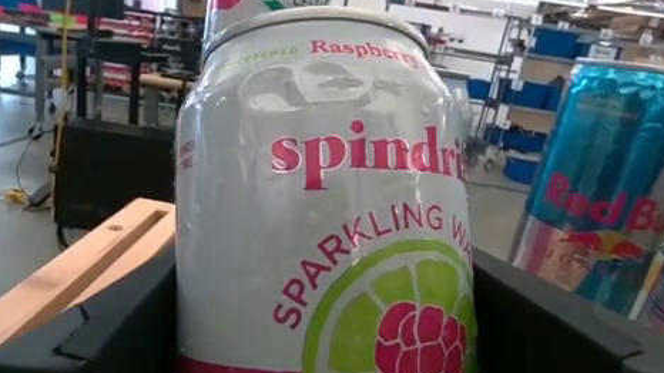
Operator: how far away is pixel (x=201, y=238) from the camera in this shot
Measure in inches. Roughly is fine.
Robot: That's 3in.
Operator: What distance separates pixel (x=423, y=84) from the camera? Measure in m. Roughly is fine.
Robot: Around 0.09m.
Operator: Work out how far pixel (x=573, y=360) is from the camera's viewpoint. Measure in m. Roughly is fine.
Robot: Maybe 0.07m.
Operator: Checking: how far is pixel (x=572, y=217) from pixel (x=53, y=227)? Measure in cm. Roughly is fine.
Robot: They're about 225cm apart.
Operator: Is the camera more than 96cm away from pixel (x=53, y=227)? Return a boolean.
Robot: true
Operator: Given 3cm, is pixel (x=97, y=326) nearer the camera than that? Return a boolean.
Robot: false
